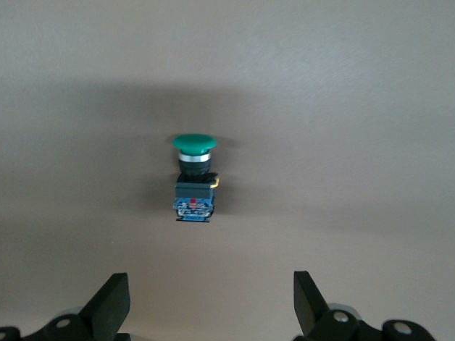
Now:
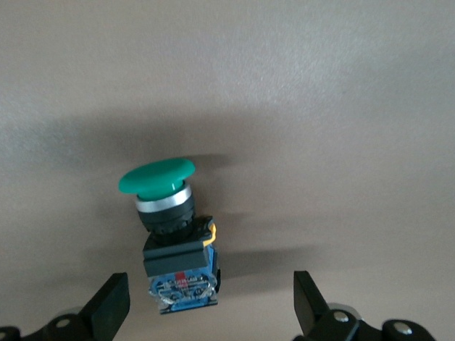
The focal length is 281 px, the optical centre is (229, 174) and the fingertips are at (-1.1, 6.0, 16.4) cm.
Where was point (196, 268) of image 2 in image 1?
[203, 198]
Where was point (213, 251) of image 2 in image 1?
[213, 193]
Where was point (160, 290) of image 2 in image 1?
[179, 206]
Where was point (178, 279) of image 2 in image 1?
[191, 202]
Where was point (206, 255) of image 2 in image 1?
[210, 192]
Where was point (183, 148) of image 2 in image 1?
[211, 128]
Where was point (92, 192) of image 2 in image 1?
[151, 141]
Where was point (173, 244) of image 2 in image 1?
[193, 182]
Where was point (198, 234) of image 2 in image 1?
[208, 180]
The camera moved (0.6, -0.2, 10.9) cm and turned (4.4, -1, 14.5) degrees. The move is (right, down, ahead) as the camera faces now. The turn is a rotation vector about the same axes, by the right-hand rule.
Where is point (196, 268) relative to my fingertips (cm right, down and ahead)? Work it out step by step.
Same point in image 1: (203, 198)
Lens distortion: small
Without the rotation = (203, 198) rotated by (-4.4, 1, -14.5) degrees = (217, 225)
Shift in y = 225 - 268 = -43 px
Pixels from centre = 225 - 174 = 51 px
Depth = (focal length × move down - pixels from centre × move ahead) / shift = (281 × (-0.2) - 51 × 10.9) / (-43) = (-56.2 - 555.9) / (-43) = -612.1 / (-43) = 14.2 cm
Right of the camera = (x - centre x) × depth / focal length = (196 - 229) × 14.2 / 281 = -1.7 cm
Down from the camera = (y - centre y) × depth / focal length = (268 - 174) × 14.2 / 281 = 4.8 cm
From the fingertips = (right, down, depth) - fingertips = (-1.7, 4.8, 14.2) - (-1.1, 6.0, 16.4) = (-0.6, -1.2, -2.2) cm
If I closed now, would that point be between the fingertips? maybe
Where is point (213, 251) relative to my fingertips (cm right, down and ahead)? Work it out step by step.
Same point in image 1: (213, 193)
Lens distortion: small
Without the rotation = (213, 193) rotated by (-4.4, 1, -14.5) degrees = (226, 217)
Shift in y = 217 - 251 = -34 px
Pixels from centre = 217 - 174 = 43 px
Depth = (focal length × move down - pixels from centre × move ahead) / shift = (281 × (-0.2) - 43 × 10.9) / (-34) = (-56.2 - 468.7) / (-34) = -524.9 / (-34) = 15.4 cm
Right of the camera = (x - centre x) × depth / focal length = (213 - 229) × 15.4 / 281 = -0.9 cm
Down from the camera = (y - centre y) × depth / focal length = (251 - 174) × 15.4 / 281 = 4.2 cm
From the fingertips = (right, down, depth) - fingertips = (-0.9, 4.2, 15.4) - (-1.1, 6.0, 16.4) = (0.2, -1.8, -1.0) cm
If I closed now, would that point be between the fingertips? no
